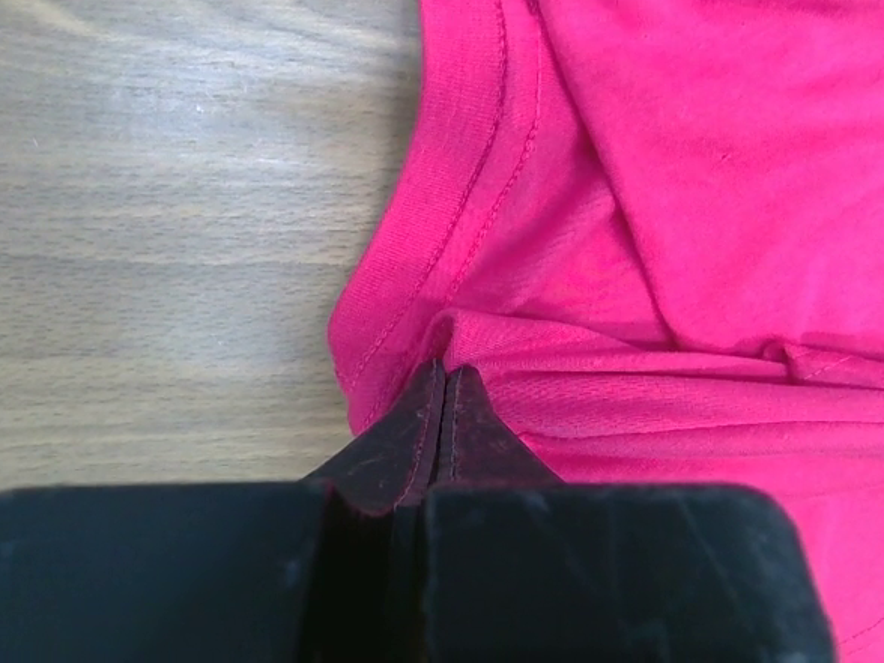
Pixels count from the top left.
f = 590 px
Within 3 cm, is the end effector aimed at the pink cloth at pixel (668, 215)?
no
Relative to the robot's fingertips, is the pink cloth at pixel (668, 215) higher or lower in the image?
higher
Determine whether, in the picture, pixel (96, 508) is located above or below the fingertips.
below
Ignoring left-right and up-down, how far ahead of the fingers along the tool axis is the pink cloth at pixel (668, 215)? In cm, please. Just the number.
3.9
